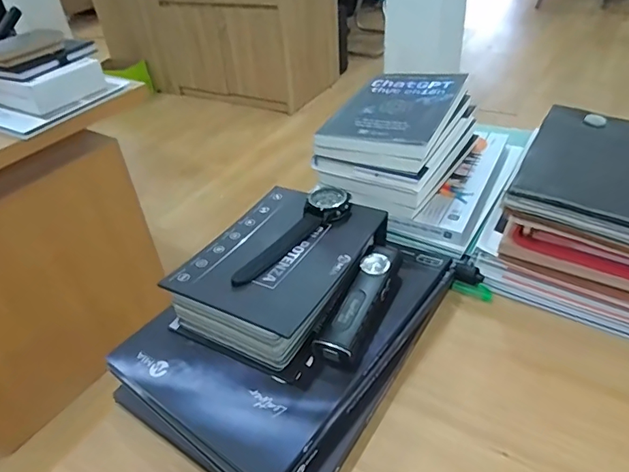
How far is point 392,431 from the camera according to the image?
0.41 m

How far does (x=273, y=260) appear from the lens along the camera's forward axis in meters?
0.45

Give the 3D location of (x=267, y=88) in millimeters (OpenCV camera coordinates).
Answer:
(-260, -804, 2558)

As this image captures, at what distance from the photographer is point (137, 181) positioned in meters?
2.24

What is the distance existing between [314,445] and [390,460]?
0.233 feet

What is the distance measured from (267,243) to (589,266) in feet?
1.02

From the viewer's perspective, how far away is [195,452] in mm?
376

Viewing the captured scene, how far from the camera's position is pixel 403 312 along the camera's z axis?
1.485ft

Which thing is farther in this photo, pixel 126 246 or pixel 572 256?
pixel 126 246

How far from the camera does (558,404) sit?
0.42 m

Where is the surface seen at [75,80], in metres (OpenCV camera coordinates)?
(-0.535, -0.346, 1.019)

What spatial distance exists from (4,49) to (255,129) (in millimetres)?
1530

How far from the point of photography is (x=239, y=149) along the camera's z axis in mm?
2364

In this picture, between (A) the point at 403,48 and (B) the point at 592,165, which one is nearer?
(B) the point at 592,165

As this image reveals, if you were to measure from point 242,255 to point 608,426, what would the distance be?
0.35m

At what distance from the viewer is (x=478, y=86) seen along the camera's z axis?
8.938 feet

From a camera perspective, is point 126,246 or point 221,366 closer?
point 221,366

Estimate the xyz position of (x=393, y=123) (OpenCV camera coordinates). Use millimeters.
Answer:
(90, -130, 550)

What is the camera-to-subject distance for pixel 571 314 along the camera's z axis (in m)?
0.50

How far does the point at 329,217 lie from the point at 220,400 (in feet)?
0.69

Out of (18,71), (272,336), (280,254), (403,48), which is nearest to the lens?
(272,336)

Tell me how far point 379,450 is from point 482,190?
13.31 inches

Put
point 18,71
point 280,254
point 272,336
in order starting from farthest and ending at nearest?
point 18,71
point 280,254
point 272,336
